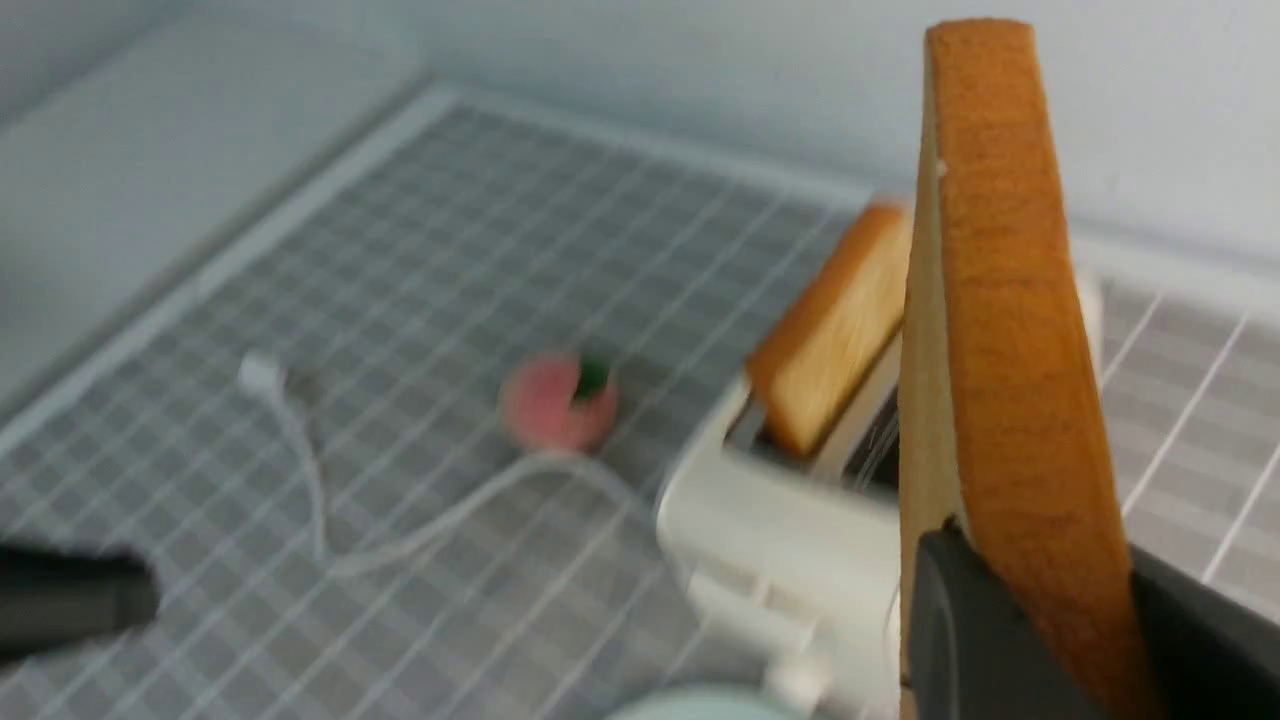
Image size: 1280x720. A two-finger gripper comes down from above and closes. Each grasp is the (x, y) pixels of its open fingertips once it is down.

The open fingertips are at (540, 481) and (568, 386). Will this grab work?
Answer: No

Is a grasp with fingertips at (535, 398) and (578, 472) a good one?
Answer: No

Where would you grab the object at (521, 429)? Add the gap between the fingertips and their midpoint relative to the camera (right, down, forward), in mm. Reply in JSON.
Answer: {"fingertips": [[505, 433], [622, 396]], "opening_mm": 85, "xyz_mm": [-65, 26, 618]}

